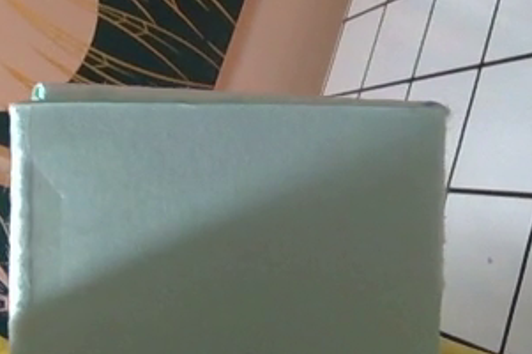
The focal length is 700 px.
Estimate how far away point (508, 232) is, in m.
0.444
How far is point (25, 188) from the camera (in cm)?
6.4
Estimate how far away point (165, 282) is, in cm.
6.5
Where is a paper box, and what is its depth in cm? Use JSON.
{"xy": [227, 259], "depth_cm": 6.5}
